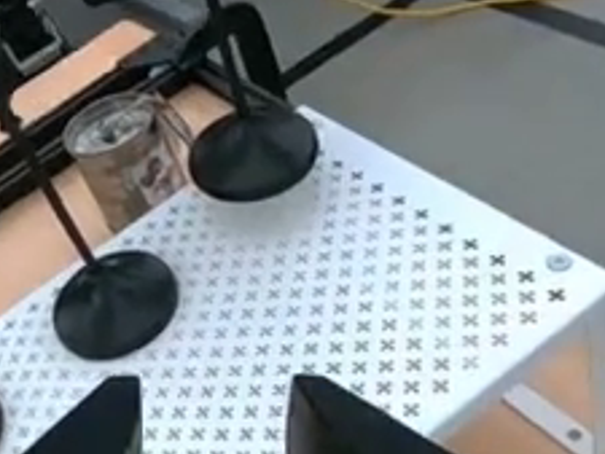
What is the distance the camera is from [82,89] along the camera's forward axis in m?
0.850

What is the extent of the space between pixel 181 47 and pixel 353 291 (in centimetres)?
49.2

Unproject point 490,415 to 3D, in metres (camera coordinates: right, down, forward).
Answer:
(0.102, 0.106, 0.519)

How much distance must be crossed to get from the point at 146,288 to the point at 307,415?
0.350 metres

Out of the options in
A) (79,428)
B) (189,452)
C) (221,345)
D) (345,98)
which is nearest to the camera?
(79,428)

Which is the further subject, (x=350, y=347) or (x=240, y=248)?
(x=240, y=248)

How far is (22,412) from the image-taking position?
413mm

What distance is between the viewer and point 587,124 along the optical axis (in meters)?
1.941

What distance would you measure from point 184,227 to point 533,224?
1374mm

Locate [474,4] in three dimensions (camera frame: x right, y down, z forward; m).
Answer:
(0.415, -0.559, 2.366)

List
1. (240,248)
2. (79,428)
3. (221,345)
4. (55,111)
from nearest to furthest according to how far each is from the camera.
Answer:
1. (79,428)
2. (221,345)
3. (240,248)
4. (55,111)

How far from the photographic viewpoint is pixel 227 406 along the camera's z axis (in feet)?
1.280

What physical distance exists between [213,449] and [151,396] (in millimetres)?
47

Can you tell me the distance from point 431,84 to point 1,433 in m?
1.863

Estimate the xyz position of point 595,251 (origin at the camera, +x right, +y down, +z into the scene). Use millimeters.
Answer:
(507, 46, 1696)

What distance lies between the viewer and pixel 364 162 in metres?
0.487

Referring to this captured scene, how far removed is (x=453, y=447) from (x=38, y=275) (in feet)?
1.189

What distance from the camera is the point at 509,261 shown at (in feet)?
1.357

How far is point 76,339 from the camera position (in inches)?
16.92

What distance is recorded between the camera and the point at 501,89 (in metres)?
2.096

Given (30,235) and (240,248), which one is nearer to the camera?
(240,248)

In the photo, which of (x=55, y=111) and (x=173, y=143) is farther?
(x=55, y=111)

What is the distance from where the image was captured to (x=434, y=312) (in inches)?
15.85
